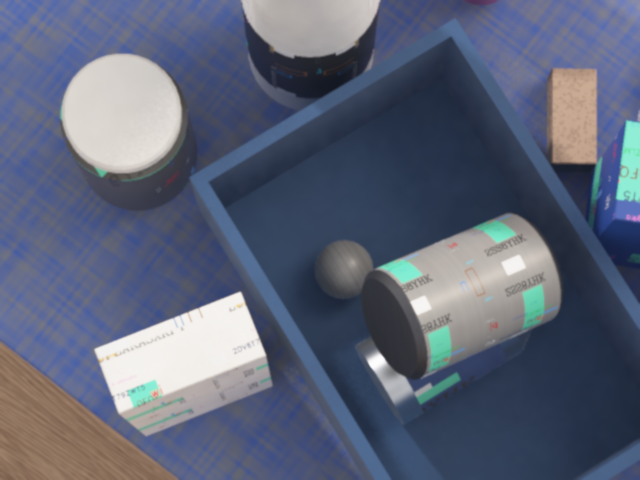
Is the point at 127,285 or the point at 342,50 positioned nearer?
the point at 342,50

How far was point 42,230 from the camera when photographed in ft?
4.733

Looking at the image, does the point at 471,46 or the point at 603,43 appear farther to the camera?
the point at 603,43

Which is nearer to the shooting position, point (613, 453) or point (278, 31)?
point (278, 31)

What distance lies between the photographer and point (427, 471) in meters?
1.414

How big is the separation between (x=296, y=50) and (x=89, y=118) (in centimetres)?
13.9

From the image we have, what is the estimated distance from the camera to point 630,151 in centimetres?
128.1

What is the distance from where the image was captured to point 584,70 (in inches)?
56.29

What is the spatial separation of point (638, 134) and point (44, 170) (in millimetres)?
422

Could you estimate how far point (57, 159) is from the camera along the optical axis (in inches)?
57.12

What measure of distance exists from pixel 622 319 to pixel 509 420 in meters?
0.124

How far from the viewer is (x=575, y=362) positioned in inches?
56.14

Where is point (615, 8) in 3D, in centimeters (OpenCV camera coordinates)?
(20.8, -16.3, 146.9)

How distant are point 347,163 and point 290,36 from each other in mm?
203

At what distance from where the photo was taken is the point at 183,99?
133.6cm

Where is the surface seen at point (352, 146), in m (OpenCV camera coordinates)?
(0.023, -0.065, 1.450)

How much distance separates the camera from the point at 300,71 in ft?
4.406

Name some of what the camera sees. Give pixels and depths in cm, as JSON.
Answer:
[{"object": "box", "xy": [572, 119], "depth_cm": 142.4}, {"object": "can", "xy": [461, 295], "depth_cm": 128.4}]
